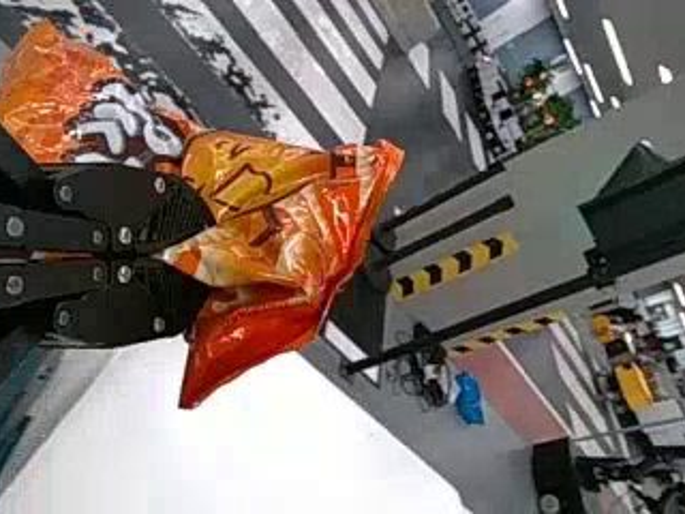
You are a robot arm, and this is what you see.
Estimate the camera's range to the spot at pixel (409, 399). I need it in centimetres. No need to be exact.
Close to 254cm.
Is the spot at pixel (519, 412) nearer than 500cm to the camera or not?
yes
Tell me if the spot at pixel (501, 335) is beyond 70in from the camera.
yes
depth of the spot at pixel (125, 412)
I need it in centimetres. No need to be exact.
48cm or so.
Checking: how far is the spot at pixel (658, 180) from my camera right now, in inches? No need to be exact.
I'd say 58in.
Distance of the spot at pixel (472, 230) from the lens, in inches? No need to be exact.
Estimated at 108in.
